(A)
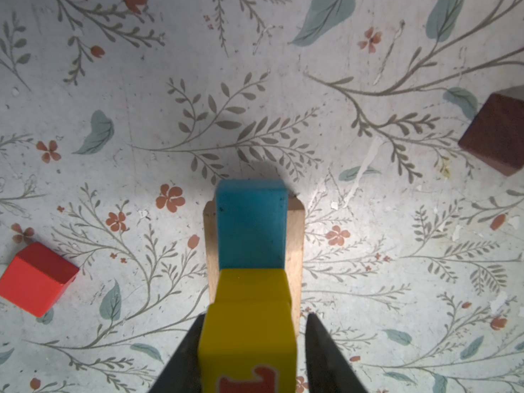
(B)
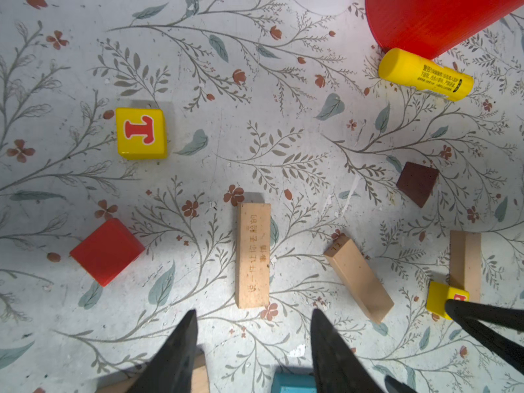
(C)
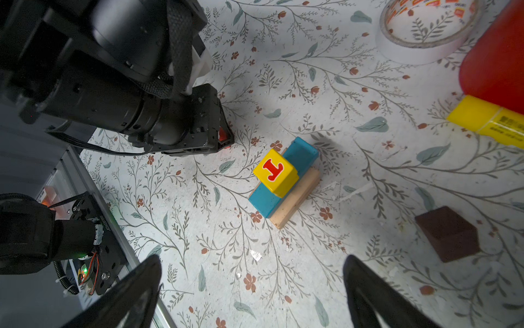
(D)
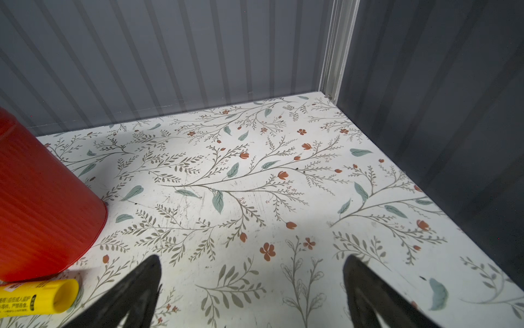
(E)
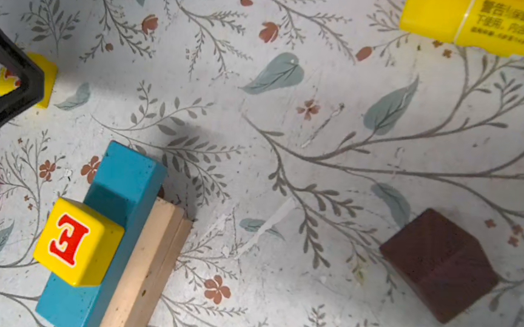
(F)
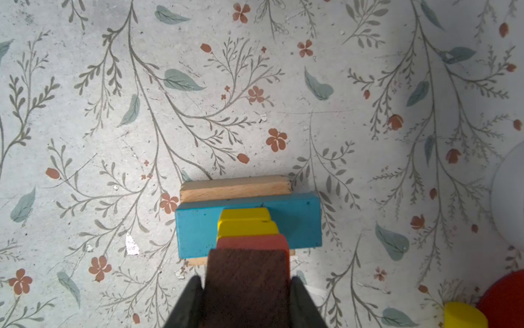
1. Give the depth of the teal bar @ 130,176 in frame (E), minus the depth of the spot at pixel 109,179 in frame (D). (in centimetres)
-10.3cm
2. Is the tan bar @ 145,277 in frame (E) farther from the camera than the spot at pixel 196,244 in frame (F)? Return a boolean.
true
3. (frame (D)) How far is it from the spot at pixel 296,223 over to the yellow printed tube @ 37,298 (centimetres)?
approx. 25.1cm
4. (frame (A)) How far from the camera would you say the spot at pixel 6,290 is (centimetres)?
approx. 13.7cm
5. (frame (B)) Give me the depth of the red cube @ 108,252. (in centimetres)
approx. 14.1cm
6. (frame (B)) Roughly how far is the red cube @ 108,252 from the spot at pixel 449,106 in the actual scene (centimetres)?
approx. 36.0cm
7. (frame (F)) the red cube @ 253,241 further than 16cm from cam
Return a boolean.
false
